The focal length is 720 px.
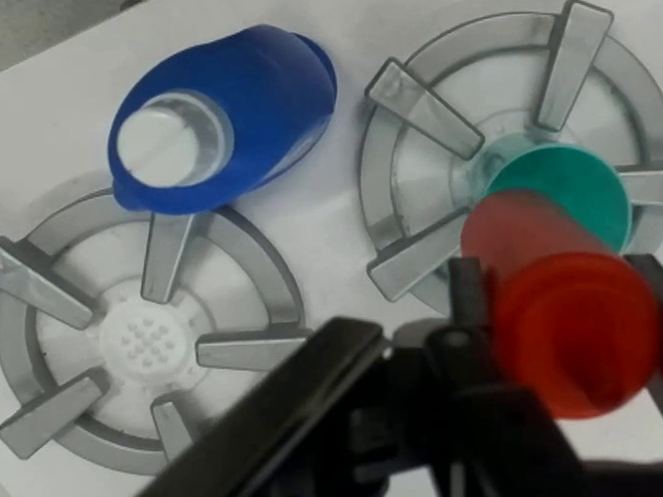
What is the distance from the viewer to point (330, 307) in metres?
0.32

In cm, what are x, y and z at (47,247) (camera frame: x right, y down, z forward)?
(-11.5, -0.1, 31.6)

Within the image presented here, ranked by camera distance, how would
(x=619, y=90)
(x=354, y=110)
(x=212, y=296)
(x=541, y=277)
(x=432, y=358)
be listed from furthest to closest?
(x=212, y=296), (x=354, y=110), (x=619, y=90), (x=541, y=277), (x=432, y=358)

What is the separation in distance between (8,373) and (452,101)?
22.4cm

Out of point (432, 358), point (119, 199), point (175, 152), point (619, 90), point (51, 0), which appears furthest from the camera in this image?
point (51, 0)

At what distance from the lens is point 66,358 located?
0.34 meters

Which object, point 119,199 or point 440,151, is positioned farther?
point 440,151

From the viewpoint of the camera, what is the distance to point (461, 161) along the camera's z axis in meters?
0.28

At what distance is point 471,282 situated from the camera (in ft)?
0.49

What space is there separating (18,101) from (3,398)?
134 mm

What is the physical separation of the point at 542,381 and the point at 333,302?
18.0 centimetres

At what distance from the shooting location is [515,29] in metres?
0.27

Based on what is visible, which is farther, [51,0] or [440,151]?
[51,0]

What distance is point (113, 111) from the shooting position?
12.12 inches

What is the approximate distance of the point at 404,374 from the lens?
123 millimetres

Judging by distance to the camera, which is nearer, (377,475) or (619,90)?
(377,475)

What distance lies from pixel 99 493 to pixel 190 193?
0.21 metres

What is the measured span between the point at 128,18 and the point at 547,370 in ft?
0.76

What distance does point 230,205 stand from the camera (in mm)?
312

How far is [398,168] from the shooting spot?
11.59 inches

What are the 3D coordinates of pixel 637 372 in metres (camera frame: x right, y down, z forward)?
(0.062, 0.025, 0.139)

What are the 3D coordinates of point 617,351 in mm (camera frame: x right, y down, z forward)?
(58, 21, 140)

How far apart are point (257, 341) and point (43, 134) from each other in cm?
12.3
